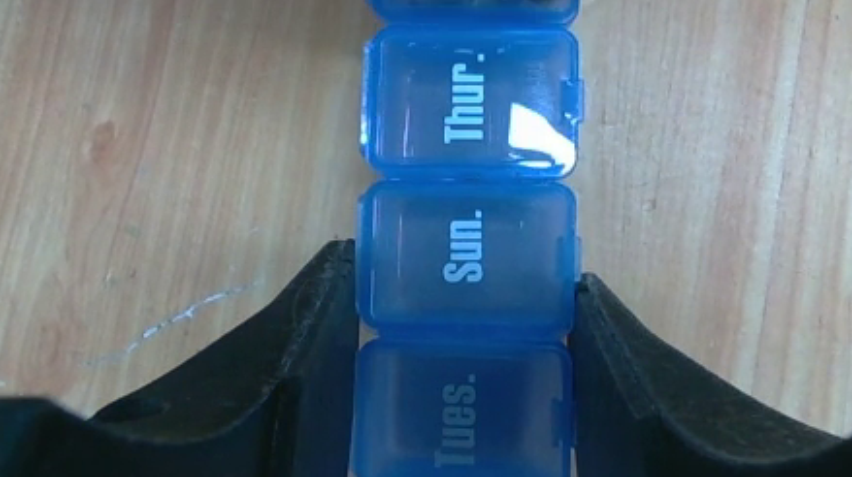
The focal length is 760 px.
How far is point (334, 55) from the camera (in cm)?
16.3
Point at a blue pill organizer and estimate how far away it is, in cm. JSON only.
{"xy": [472, 260], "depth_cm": 13.3}
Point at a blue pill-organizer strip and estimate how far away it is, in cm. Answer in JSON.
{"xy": [472, 72], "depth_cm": 13.6}
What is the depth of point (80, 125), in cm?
16.6
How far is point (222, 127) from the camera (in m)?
0.164
